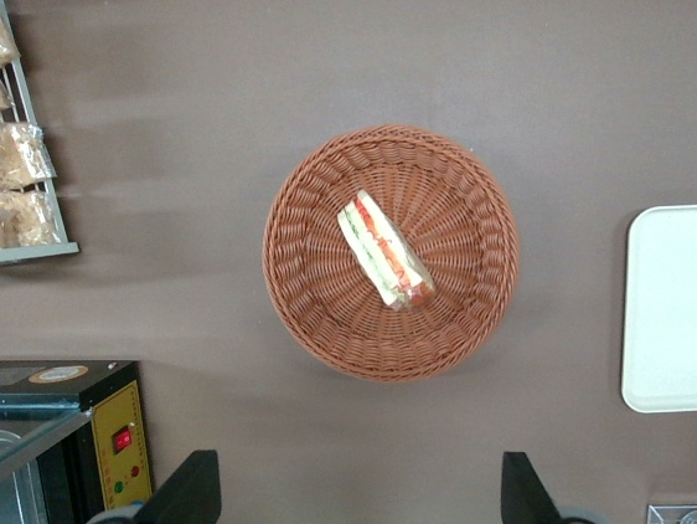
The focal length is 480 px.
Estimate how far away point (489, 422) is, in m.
0.649
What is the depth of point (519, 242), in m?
0.544
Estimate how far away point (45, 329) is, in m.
0.642
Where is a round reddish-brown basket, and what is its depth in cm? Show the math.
Position in the image: (444, 201)
Edge pixels: (263, 253), (517, 253)
Apparent size = 517 - 263 = 254 px
Actual size ≈ 29.1 cm
Depth = focal length × actual size / apparent size = 480 × 29.1 / 254 = 55.0 cm
